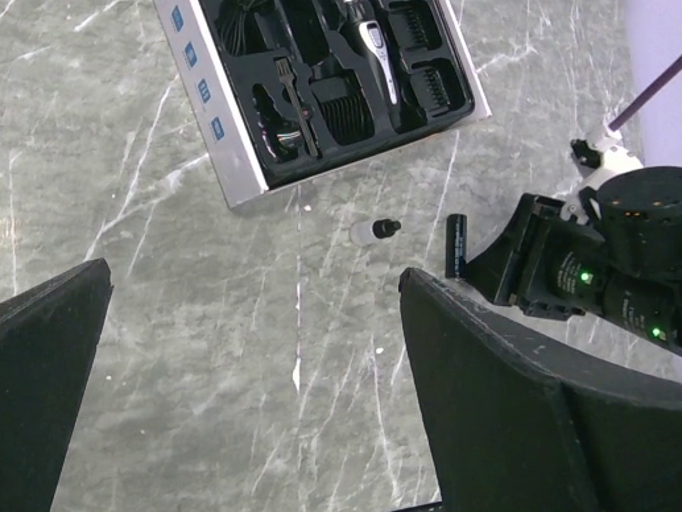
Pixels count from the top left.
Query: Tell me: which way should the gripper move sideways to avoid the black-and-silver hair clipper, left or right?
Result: left
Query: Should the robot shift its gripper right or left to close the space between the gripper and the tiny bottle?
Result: right
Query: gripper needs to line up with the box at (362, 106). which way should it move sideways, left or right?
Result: right
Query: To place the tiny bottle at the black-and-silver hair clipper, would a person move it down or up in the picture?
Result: up
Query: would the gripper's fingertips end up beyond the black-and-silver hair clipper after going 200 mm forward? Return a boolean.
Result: false
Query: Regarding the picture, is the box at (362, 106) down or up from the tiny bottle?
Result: up
